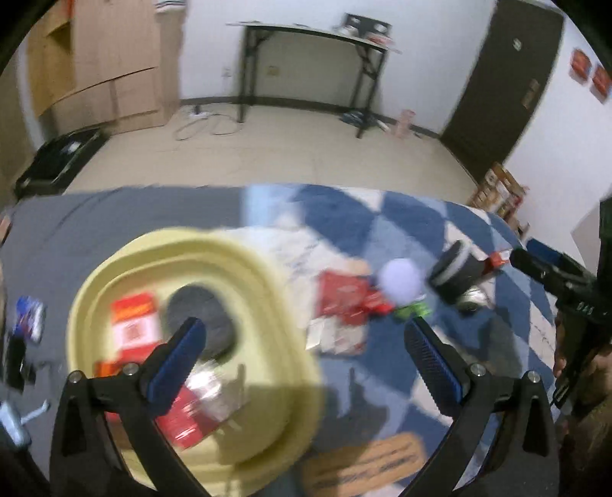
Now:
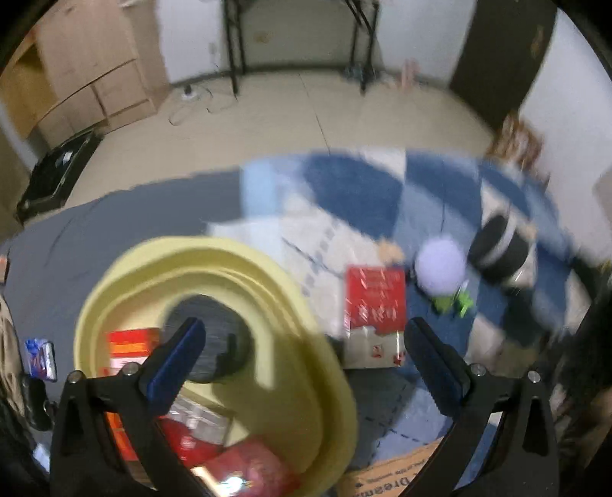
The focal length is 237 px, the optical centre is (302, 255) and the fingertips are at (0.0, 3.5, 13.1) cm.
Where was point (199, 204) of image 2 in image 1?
[202, 209]
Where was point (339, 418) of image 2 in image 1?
[307, 400]
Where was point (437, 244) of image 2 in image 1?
[398, 264]
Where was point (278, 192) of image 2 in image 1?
[272, 210]
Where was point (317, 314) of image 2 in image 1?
[294, 309]
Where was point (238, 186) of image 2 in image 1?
[239, 200]
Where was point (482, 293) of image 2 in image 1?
[439, 308]
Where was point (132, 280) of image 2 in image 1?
[136, 261]
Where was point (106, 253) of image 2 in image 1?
[112, 236]
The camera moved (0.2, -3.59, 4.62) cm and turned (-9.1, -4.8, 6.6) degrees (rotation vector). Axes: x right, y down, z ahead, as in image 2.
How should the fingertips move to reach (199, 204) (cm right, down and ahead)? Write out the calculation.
In image 1: (202, 209)
Lens distortion: too large to triangulate
Estimated depth ≈ 24.7 cm
Right of the camera ≈ -11.8 cm
Down from the camera ≈ -5.8 cm
Offset = (right, down, depth) − fingertips = (-11.8, -5.8, 24.7) − (0.0, 3.5, 13.1) = (-11.8, -9.3, 11.6) cm
Is that point where the fingertips would close? no
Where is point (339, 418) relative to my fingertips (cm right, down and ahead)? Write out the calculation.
In image 1: (307, 400)
Lens distortion: too large to triangulate
Estimated depth ≈ 14.3 cm
Right of the camera ≈ 2.7 cm
Down from the camera ≈ 12.1 cm
Offset = (right, down, depth) − fingertips = (2.7, 12.1, 14.3) − (0.0, 3.5, 13.1) = (2.7, 8.6, 1.2) cm
Is that point where the fingertips would close? no
